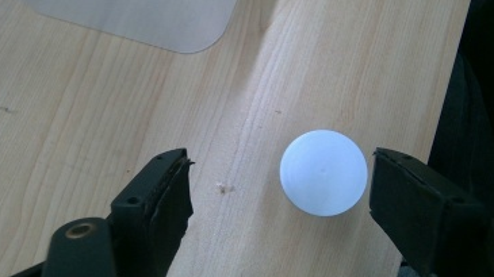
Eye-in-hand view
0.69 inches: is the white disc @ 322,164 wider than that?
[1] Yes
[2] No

1

